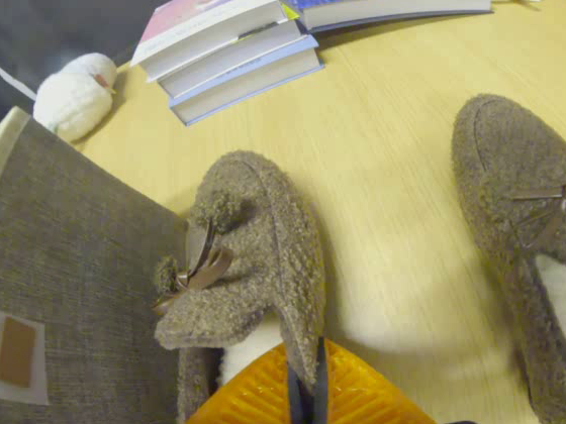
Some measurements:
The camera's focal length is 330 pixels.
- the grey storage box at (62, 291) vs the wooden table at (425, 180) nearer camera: grey storage box
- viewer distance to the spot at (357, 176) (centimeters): 25
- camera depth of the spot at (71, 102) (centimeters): 37
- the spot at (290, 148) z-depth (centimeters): 29
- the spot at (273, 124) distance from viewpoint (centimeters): 31
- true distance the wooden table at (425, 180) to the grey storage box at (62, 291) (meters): 0.24
